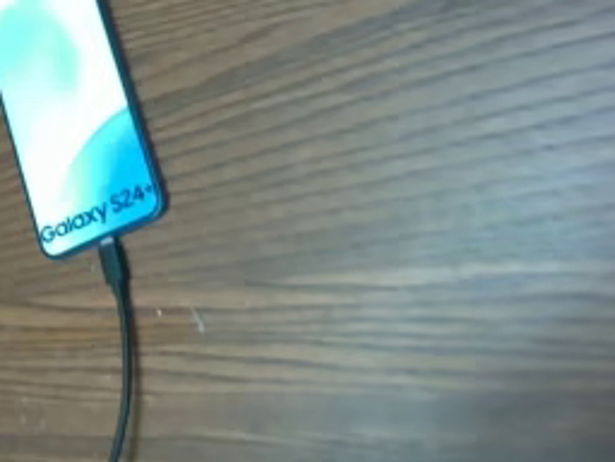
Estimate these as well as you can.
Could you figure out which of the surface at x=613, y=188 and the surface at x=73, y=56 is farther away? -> surface at x=73, y=56
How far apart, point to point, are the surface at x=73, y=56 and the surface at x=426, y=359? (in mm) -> 229
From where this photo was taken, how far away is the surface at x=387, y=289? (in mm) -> 350
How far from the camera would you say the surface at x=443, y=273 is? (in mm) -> 344
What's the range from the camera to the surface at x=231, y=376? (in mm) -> 367
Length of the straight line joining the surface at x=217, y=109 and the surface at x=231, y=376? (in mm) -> 128
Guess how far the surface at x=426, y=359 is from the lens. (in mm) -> 343
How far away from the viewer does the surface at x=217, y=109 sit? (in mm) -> 377
